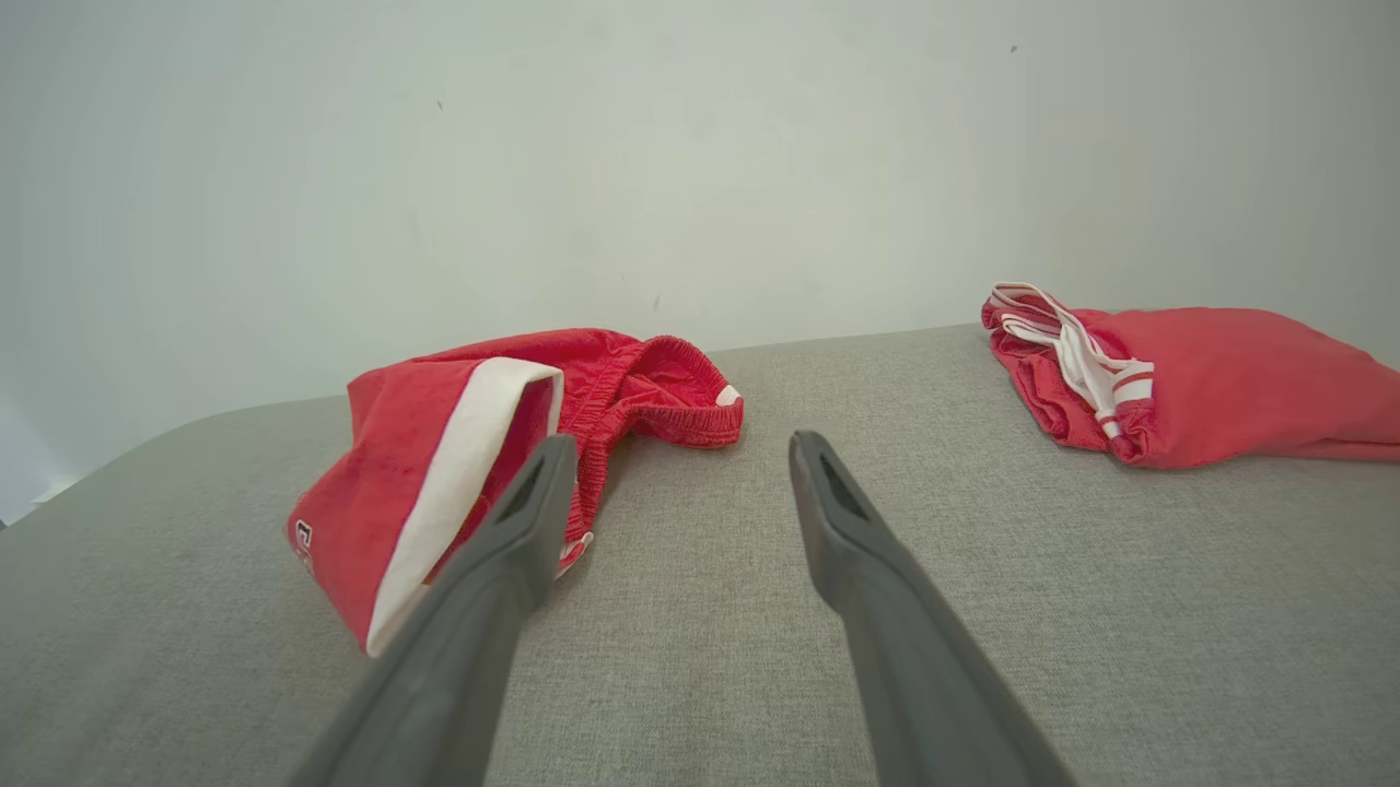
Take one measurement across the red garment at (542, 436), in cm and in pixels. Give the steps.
Real size ≈ 23.3 cm
Edges: (294, 549), (709, 361)
Size in the image = sqrt((709 - 294)^2 + (549 - 361)^2) = 456 px
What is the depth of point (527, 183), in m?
0.588
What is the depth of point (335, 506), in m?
0.215
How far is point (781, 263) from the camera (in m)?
0.603
